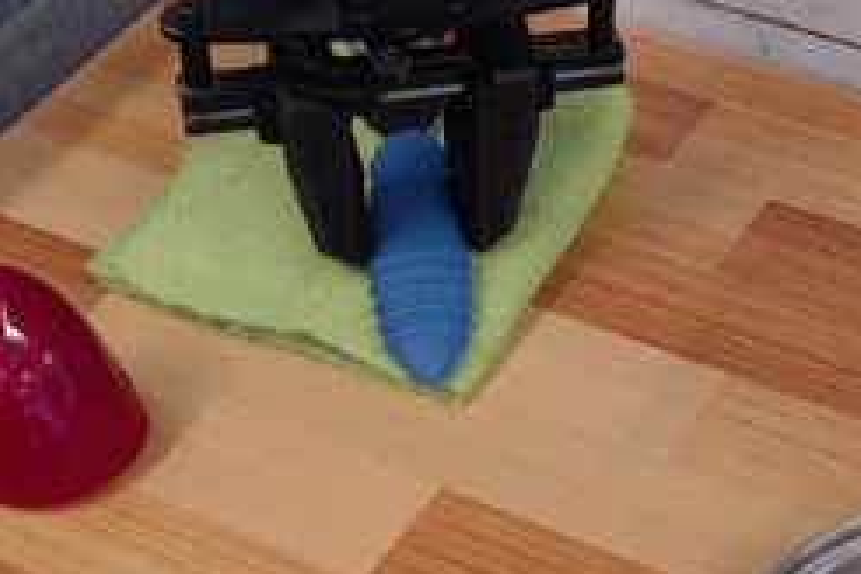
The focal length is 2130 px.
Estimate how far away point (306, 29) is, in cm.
45.2
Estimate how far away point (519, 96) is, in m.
0.47
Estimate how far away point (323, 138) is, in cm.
46.6
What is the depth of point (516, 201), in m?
0.50
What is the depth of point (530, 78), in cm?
47.2
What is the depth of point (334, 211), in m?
0.48
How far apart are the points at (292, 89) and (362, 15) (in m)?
0.02
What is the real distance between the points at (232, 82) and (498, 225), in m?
0.07
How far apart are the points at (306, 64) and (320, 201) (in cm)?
3.2
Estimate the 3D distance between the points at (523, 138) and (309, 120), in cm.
4.9
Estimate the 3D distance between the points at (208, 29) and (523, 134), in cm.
7.3
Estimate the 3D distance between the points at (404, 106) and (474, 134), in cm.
1.7
